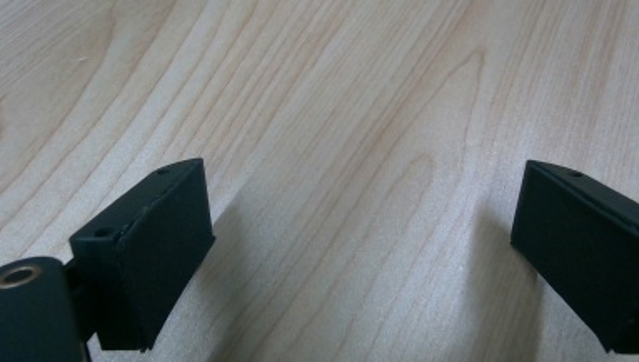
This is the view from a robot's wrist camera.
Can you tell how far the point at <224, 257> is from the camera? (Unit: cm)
Roughly 9.9 cm.
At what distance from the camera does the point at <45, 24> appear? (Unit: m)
Roughly 0.138 m.
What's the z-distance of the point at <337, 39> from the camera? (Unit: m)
Roughly 0.131 m.
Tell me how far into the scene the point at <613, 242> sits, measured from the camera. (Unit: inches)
Roughly 2.4 in.
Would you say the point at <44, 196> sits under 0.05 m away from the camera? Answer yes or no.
No.
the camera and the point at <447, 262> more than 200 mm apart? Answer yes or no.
No.
